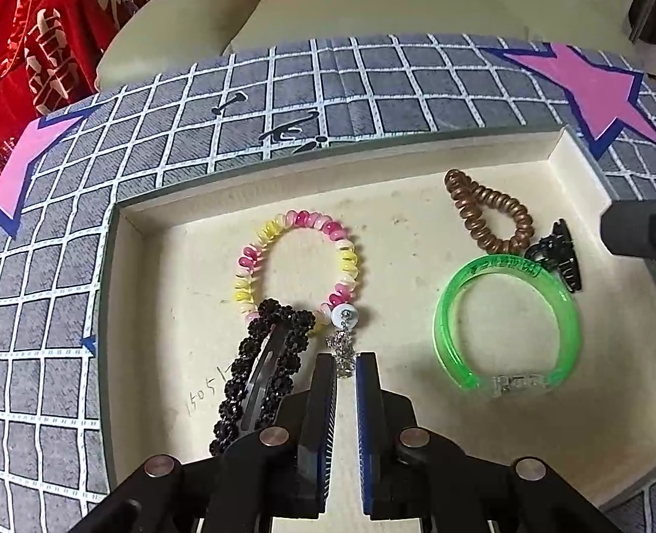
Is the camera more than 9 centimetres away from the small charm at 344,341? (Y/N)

Y

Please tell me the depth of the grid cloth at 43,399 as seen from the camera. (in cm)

17

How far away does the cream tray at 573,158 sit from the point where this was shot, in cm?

20

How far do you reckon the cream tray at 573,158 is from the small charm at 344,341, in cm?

19

